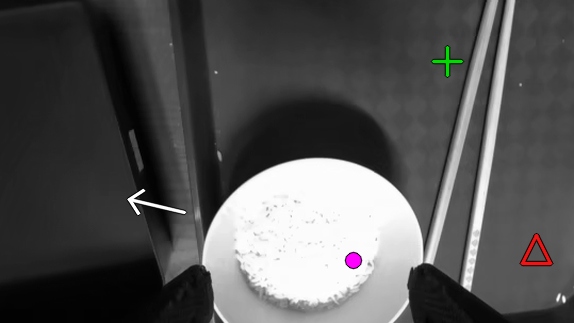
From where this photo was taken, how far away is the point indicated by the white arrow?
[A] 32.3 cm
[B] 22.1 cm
B
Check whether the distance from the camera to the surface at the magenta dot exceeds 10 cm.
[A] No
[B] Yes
B
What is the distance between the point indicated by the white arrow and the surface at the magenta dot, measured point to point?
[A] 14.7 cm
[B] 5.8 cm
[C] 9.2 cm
A
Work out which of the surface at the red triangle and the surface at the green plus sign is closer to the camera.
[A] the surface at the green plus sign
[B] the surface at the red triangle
A
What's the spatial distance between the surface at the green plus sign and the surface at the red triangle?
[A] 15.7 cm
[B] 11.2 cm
A
